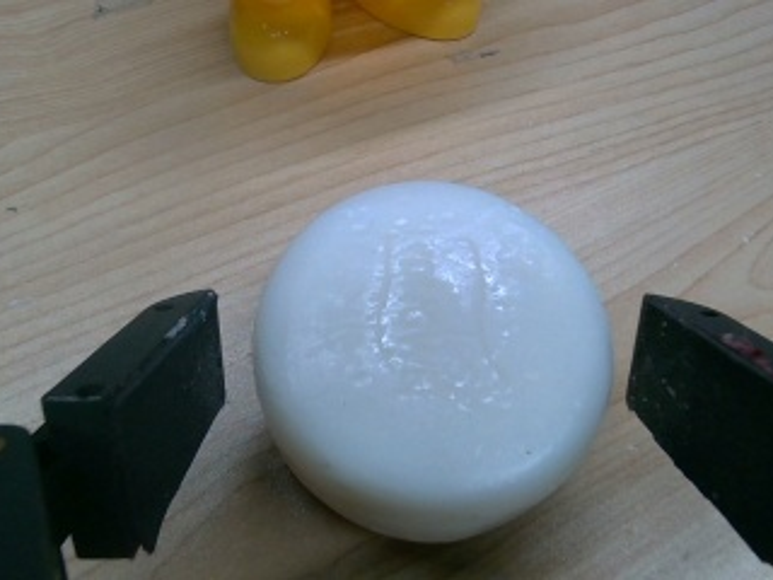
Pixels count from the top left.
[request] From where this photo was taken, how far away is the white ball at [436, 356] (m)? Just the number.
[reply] 0.087
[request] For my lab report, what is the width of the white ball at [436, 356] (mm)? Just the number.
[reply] 61
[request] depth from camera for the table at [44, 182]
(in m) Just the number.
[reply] 0.146
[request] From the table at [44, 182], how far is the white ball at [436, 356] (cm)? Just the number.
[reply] 12.5
